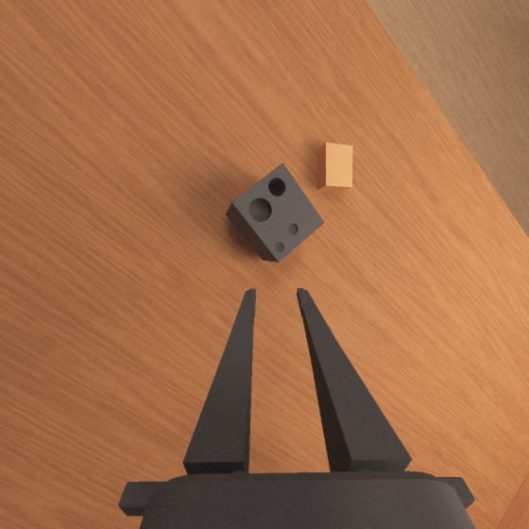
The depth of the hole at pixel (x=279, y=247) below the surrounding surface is 0.003 m.
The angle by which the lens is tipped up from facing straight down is 15 deg.
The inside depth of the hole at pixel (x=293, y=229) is 0.004 m.
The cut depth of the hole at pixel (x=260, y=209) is 0.012 m.
